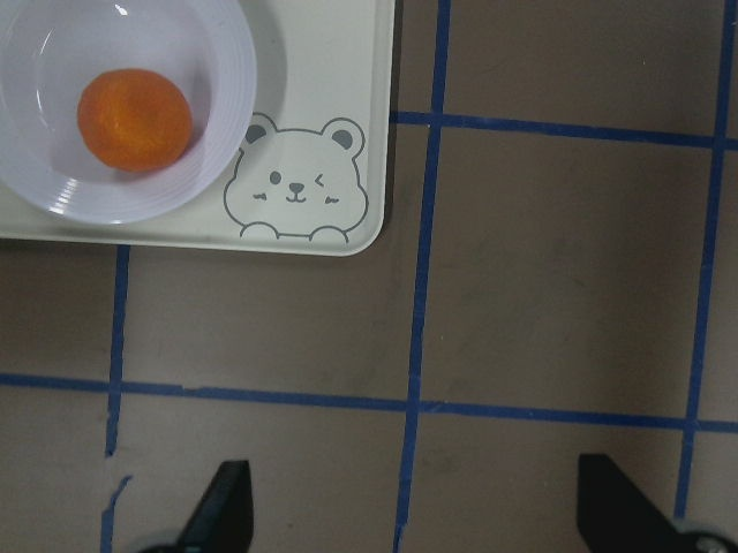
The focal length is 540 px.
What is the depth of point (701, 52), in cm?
43.3
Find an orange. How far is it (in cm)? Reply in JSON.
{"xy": [134, 118], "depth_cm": 38.6}
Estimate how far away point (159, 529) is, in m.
0.441
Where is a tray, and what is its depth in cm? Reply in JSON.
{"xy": [301, 189], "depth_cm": 43.1}
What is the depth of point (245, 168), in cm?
43.0
